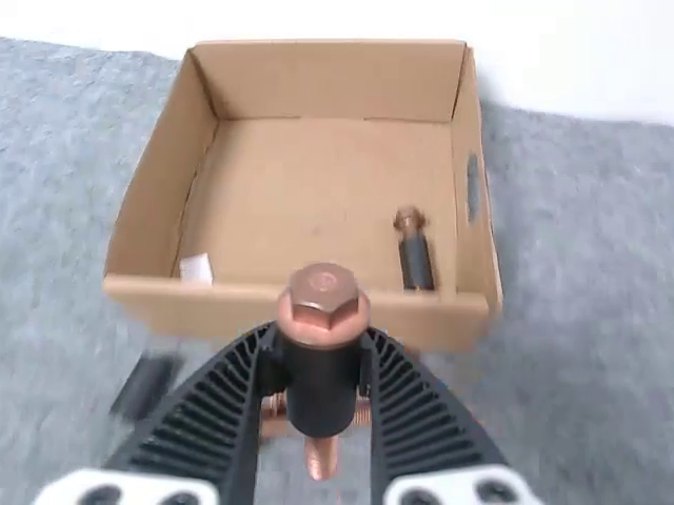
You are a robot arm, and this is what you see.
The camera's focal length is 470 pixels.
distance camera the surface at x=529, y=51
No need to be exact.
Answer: 34 centimetres
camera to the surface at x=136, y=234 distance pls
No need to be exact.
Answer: 26 centimetres
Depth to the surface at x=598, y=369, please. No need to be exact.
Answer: 26 centimetres
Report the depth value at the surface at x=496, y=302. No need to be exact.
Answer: 21 centimetres
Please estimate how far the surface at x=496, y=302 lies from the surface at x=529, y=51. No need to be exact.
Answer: 22 centimetres
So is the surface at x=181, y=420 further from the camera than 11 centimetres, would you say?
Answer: no
